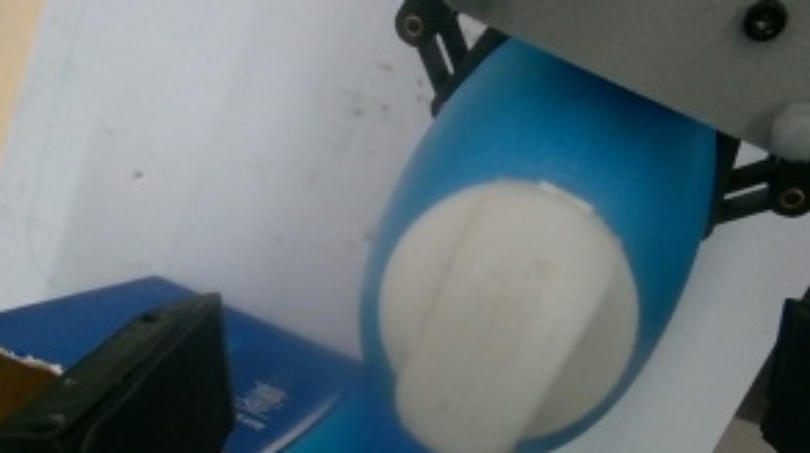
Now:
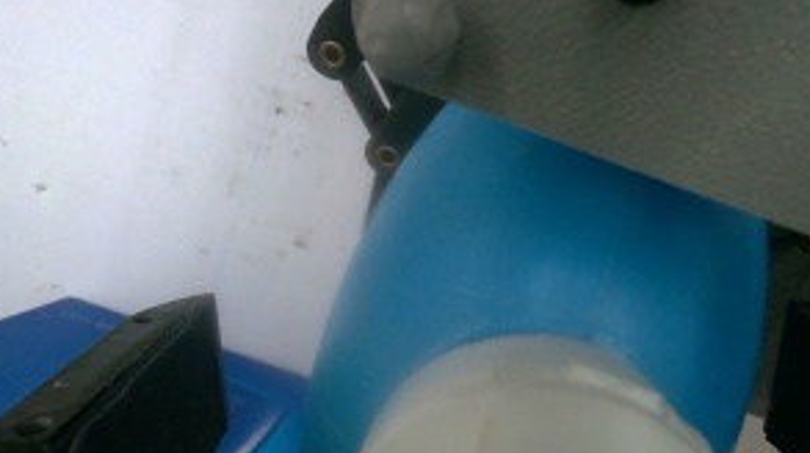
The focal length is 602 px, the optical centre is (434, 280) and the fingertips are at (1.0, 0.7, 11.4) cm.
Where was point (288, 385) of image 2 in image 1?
[351, 368]
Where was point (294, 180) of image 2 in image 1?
[366, 178]
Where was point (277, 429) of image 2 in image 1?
[342, 402]
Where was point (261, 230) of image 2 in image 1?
[332, 223]
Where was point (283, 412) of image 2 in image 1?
[347, 388]
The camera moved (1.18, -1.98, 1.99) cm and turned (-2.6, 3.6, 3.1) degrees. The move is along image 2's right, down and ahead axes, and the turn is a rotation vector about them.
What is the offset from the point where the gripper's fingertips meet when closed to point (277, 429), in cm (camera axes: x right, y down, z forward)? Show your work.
In image 1: (342, 402)
Lens distortion: small
Without the rotation = (342, 402) rotated by (2.6, -3.6, -3.1) degrees = (310, 381)
Parallax in y = 381 - 429 = -48 px
Pixels from centre = 381 - 280 = 101 px
Depth = (focal length × move down - pixels from centre × move ahead) / parallax = (602 × (-1.98) - 101 × 1.99) / (-48) = (-1191.96 - 200.99) / (-48) = -1392.95 / (-48) = 29.0 cm
Right of the camera = (x - centre x) × depth / focal length = (277 - 434) × 29.0 / 602 = -7.6 cm
Down from the camera = (y - centre y) × depth / focal length = (429 - 280) × 29.0 / 602 = 7.2 cm
Offset = (right, down, depth) - fingertips = (-7.6, 7.2, 29.0) - (1.0, 0.7, 11.4) = (-8.6, 6.5, 17.6) cm
Between the fingers? no
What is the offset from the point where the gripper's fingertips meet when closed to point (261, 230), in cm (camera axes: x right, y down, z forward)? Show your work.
In image 1: (332, 223)
Lens distortion: small
Without the rotation = (332, 223) rotated by (2.6, -3.6, -3.1) degrees = (288, 201)
Parallax in y = 201 - 230 = -29 px
Pixels from centre = 201 - 280 = -79 px
Depth = (focal length × move down - pixels from centre × move ahead) / parallax = (602 × (-1.98) - (-79) × 1.99) / (-29) = (-1191.96 - (-157.21)) / (-29) = -1034.75 / (-29) = 35.7 cm
Right of the camera = (x - centre x) × depth / focal length = (261 - 434) × 35.7 / 602 = -10.3 cm
Down from the camera = (y - centre y) × depth / focal length = (230 - 280) × 35.7 / 602 = -3.0 cm
Offset = (right, down, depth) - fingertips = (-10.3, -3.0, 35.7) - (1.0, 0.7, 11.4) = (-11.3, -3.7, 24.3) cm
Between the fingers? no
